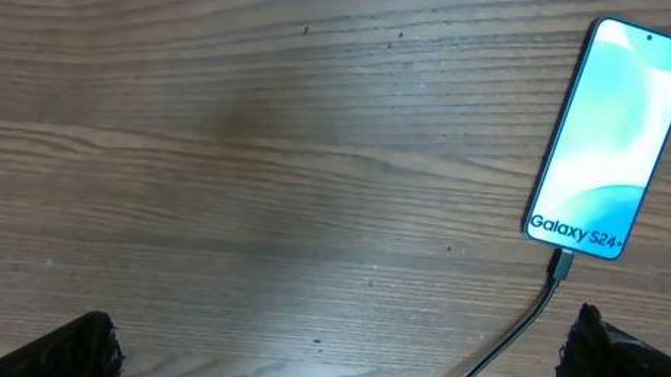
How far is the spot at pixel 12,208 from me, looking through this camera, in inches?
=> 12.9 in
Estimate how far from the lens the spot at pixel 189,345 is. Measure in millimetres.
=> 351 mm
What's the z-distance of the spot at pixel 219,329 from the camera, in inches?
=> 13.7 in
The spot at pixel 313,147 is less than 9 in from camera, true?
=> no
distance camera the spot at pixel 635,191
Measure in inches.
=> 12.7 in
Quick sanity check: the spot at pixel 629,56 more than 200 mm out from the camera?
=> yes
